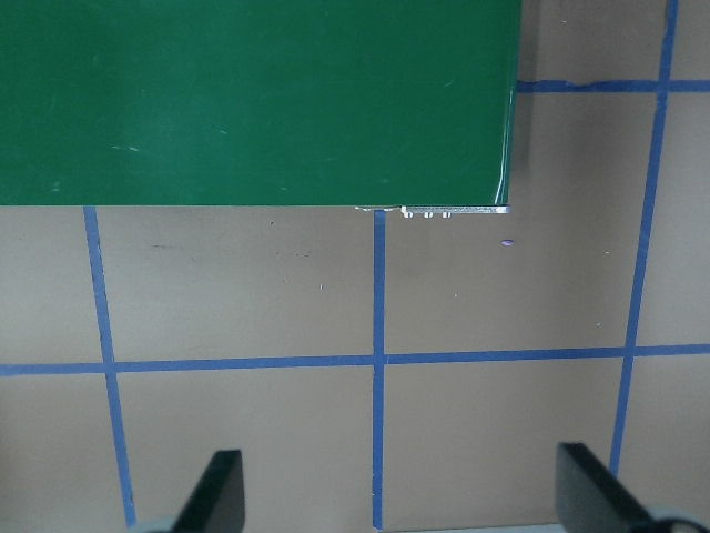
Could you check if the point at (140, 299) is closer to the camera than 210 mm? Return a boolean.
false

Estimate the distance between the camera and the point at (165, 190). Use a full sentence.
Seen from the camera, the point at (165, 190) lies at a depth of 363 mm.

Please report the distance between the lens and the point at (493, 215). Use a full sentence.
The image puts the point at (493, 215) at a depth of 448 mm.

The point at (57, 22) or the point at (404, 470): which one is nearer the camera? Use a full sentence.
Looking at the point at (57, 22) and the point at (404, 470), what sits nearer the lens is the point at (57, 22).

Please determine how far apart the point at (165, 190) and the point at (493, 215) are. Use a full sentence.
The segment joining the point at (165, 190) and the point at (493, 215) has a length of 267 mm.

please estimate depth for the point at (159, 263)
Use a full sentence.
From where the picture was taken, the point at (159, 263) is about 444 mm away.

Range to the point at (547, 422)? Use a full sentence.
The camera sees the point at (547, 422) at a depth of 502 mm.

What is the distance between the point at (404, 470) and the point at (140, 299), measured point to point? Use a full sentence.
Measured point to point, the point at (404, 470) and the point at (140, 299) are 299 mm apart.

